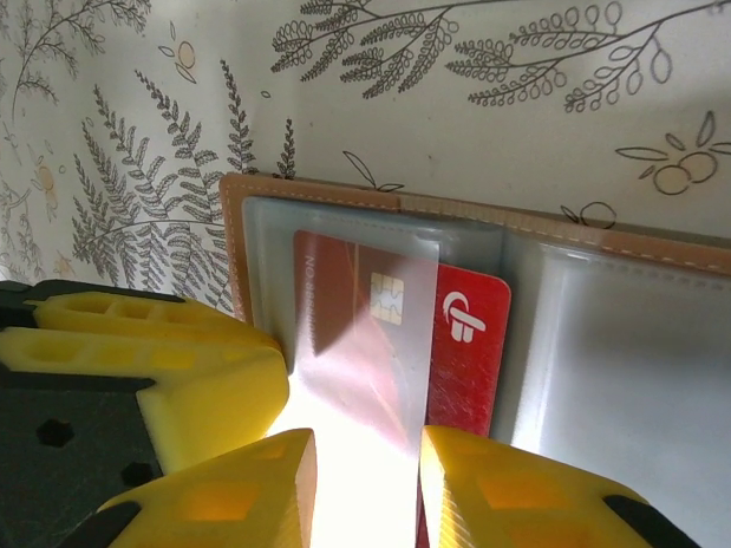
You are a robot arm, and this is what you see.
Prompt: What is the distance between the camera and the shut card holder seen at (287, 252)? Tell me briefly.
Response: I don't see any shut card holder in this image.

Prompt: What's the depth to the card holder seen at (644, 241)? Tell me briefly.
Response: The card holder seen at (644, 241) is at a depth of 0.079 m.

